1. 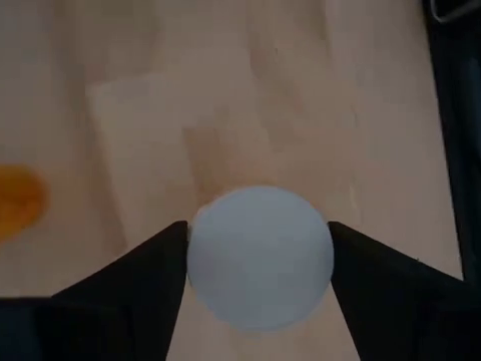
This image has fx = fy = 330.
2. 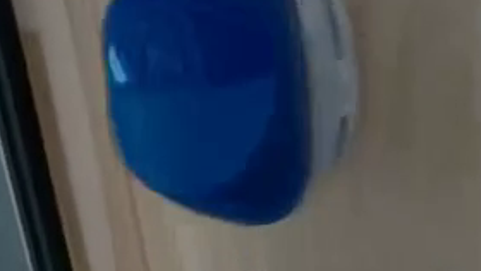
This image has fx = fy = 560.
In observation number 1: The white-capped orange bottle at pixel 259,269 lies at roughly 10 cm from the camera.
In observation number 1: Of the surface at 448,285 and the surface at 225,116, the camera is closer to the surface at 448,285.
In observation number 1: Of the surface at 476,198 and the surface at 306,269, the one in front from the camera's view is the surface at 306,269.
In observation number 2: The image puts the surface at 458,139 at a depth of 18 cm.
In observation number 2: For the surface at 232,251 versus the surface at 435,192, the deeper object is the surface at 232,251.
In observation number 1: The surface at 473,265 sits 21 cm from the camera.
